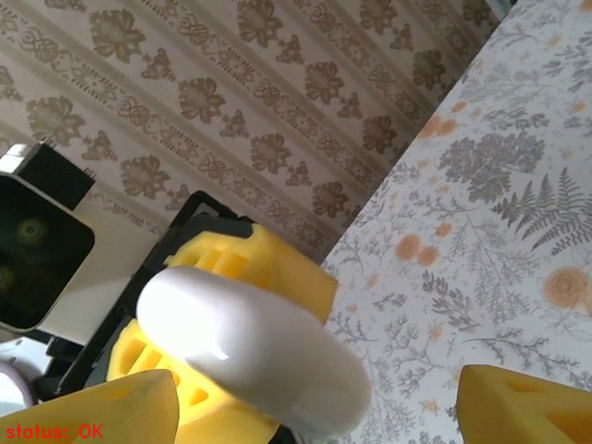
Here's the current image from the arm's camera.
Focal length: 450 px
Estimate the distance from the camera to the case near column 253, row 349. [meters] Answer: 0.083 m.
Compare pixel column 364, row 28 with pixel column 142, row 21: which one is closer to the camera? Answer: Pixel column 142, row 21.
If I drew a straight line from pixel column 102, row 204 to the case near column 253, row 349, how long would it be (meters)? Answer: 0.638 m.
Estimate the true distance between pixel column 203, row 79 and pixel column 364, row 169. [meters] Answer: 0.309 m.
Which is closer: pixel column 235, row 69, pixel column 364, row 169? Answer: Pixel column 235, row 69.
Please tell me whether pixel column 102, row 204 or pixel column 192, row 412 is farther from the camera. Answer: Pixel column 102, row 204.
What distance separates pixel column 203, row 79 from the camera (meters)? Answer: 0.647 m.
